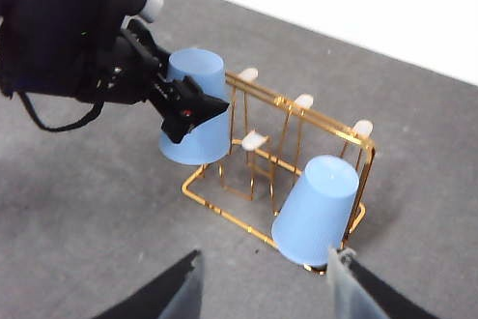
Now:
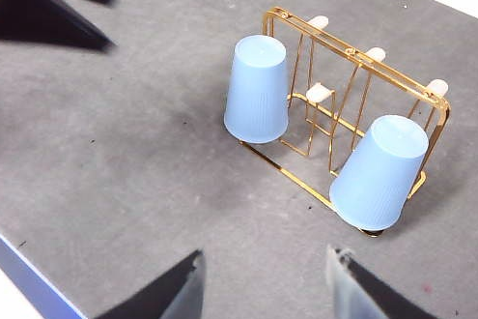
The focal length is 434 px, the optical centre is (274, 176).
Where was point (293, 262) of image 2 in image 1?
[244, 309]
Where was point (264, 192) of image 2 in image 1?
[209, 241]
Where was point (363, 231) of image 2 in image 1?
[310, 268]
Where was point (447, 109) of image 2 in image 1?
[372, 148]
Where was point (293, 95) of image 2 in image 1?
[232, 142]
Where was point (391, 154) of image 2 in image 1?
[325, 192]
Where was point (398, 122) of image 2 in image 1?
[330, 162]
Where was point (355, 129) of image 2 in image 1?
[295, 168]
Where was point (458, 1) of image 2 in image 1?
[375, 44]
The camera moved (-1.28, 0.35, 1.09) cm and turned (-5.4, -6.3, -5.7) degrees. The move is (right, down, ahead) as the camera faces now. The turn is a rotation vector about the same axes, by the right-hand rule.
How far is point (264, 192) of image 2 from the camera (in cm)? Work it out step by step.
Match in image 1: (209, 241)
Lens distortion: small
With the camera's turn undone = (209, 241) rotated by (5.4, 6.3, 5.7) degrees = (254, 195)
Disparity in x = 254 - 264 = -10 px
Pixels from centre = 254 - 274 = -20 px
Depth = (focal length · move right - pixels from centre · move ahead) / disparity = (434 · (-1.28) - (-20) · 1.09) / (-10) = (-555.52 - (-21.8)) / (-10) = -533.72 / (-10) = 53.4 cm
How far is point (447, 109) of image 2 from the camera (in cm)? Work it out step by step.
Match in image 1: (372, 148)
Lens distortion: small
With the camera's turn undone = (372, 148) rotated by (5.4, 6.3, 5.7) degrees = (429, 118)
Disparity in x = 429 - 447 = -18 px
Pixels from centre = 429 - 274 = 155 px
Depth = (focal length · move right - pixels from centre · move ahead) / disparity = (434 · (-1.28) - 155 · 1.09) / (-18) = (-555.52 - 168.95) / (-18) = -724.47 / (-18) = 40.2 cm
